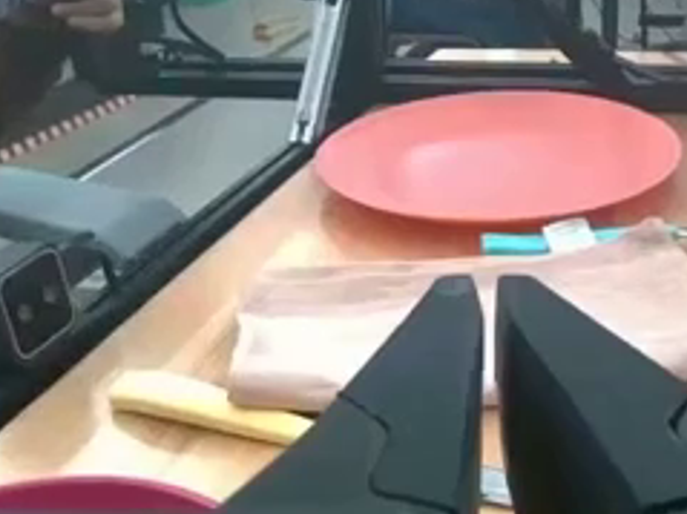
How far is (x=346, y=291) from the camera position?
48.7cm

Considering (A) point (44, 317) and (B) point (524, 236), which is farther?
(B) point (524, 236)

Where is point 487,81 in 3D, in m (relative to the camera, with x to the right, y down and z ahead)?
(0.125, -0.152, 0.791)

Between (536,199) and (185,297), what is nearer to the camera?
(185,297)

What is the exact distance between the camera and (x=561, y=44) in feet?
2.42

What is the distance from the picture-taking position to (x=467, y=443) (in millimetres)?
72

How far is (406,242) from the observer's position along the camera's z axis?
1.815 feet

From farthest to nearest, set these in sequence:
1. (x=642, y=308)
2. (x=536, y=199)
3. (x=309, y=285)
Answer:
(x=536, y=199) → (x=309, y=285) → (x=642, y=308)

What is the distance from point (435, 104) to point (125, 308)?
1.102 ft

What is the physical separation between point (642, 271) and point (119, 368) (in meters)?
0.26

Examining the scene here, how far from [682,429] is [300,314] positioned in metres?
0.41

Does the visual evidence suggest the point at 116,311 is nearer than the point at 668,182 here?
Yes

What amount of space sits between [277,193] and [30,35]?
0.22 metres

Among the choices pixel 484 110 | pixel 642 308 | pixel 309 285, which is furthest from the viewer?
pixel 484 110

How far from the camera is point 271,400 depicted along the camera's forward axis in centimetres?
39.3

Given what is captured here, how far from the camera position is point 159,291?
538mm

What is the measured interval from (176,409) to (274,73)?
543 millimetres

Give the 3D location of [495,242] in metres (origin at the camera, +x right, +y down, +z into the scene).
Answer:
(0.086, -0.009, 0.520)

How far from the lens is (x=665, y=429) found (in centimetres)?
6.8

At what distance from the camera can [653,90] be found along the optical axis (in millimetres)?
724

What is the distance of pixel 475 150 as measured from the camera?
26.51 inches

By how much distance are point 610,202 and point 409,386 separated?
50.4 centimetres

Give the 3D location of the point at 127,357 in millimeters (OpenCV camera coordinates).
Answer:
(-103, 48, 465)
